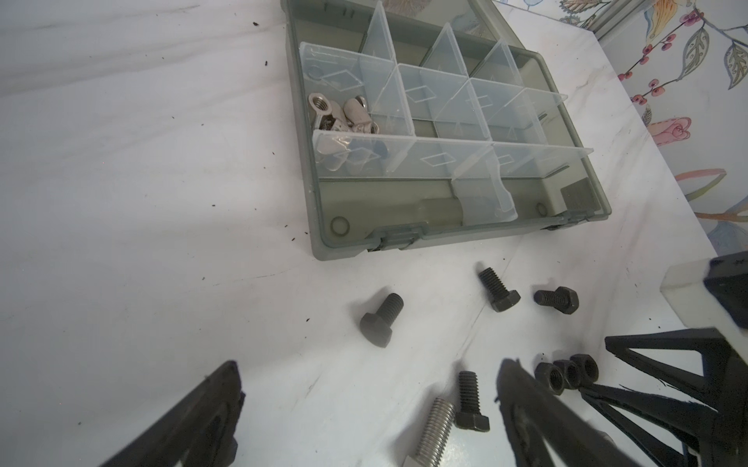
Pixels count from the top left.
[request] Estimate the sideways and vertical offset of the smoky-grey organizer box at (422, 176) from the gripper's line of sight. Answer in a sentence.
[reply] 5.1 cm to the right and 1.7 cm up should do it.
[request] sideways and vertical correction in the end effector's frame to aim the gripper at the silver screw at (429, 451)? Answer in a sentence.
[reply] Aligning the claw with the silver screw at (429, 451) in the tool frame takes 3.8 cm to the right and 10.4 cm down.
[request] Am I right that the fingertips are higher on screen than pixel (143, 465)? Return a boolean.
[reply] True.
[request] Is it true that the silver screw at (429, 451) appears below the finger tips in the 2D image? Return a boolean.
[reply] True.
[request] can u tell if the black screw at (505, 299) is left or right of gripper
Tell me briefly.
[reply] Right, no doubt.
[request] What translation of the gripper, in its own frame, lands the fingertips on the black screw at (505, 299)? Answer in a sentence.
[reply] In the end effector's own frame, reaching the black screw at (505, 299) takes a move of 11.6 cm to the right, 6.3 cm down and 10.9 cm forward.
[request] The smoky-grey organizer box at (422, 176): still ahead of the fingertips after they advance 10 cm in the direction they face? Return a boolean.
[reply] true
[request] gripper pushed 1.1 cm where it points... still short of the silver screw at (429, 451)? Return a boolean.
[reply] true
